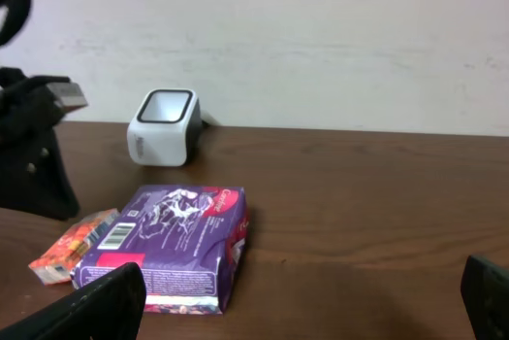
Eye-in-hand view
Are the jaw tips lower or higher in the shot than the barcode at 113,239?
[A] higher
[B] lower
B
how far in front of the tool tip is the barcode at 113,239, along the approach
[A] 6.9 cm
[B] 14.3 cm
B
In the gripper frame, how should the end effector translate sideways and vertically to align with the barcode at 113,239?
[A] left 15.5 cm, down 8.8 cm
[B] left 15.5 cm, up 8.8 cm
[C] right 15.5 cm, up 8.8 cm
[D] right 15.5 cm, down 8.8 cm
A
